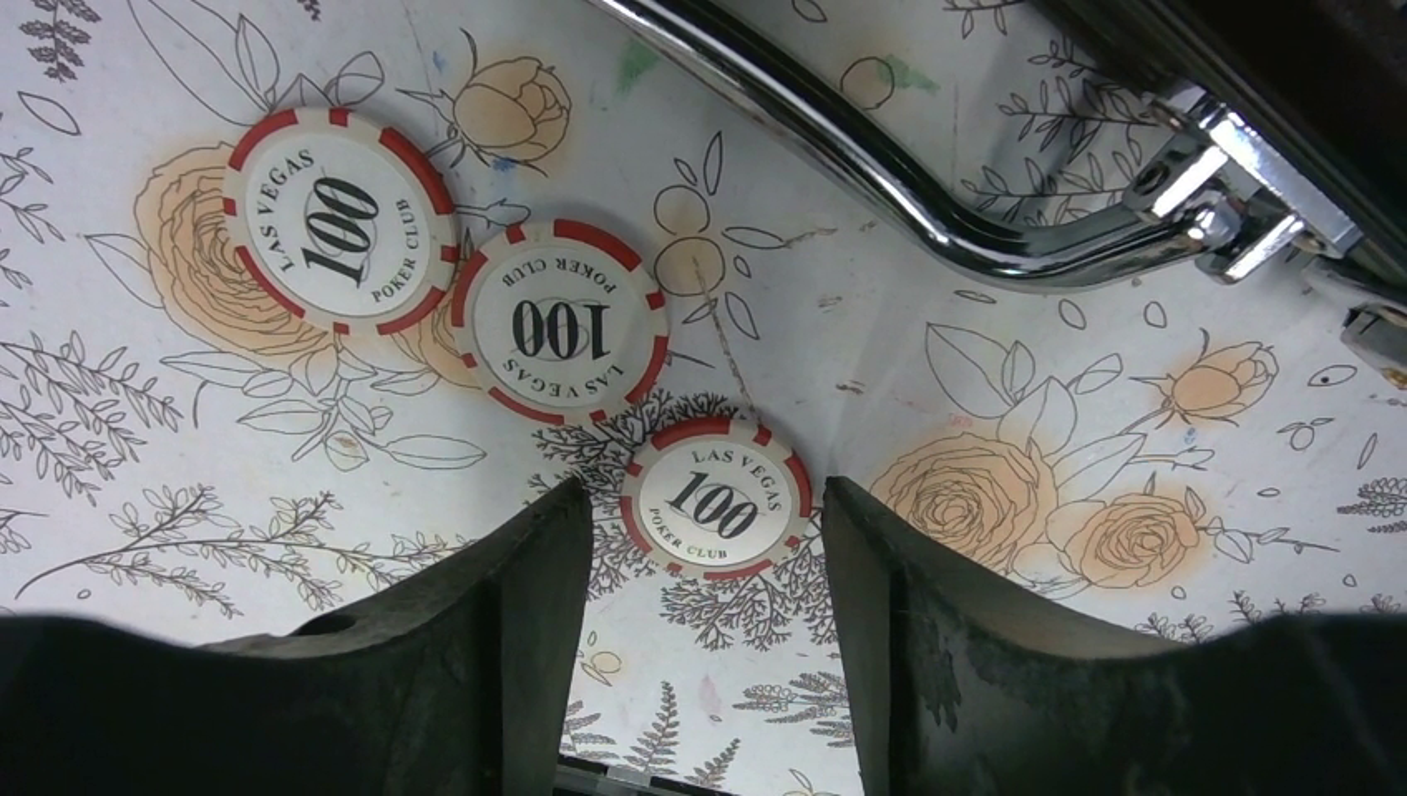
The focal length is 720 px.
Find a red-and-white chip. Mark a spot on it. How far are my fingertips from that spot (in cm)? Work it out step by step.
Where the fingertips would meet: pixel (706, 494), depth ≈ 14.9 cm
Red-and-white chip: pixel (339, 206), depth ≈ 12.3 cm
Ahead = object depth - fingertip depth = 12.3 - 14.9 = -2.6 cm
Right of the fingertips ≈ -6.3 cm
Down from the fingertips ≈ -5.3 cm
Total distance = √(ahead² + right² + down²) = √((-2.6)² + (-6.3)² + (-5.3)²) = 8.6 cm
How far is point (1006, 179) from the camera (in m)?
0.122
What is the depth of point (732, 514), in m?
0.155
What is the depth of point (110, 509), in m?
0.157
